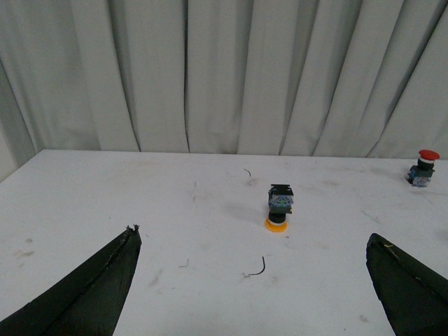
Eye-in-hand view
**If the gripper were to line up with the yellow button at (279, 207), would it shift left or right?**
Right.

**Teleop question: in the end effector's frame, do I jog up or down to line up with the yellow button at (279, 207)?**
Shift down.

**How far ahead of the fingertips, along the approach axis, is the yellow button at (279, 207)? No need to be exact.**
I'd say 28cm.

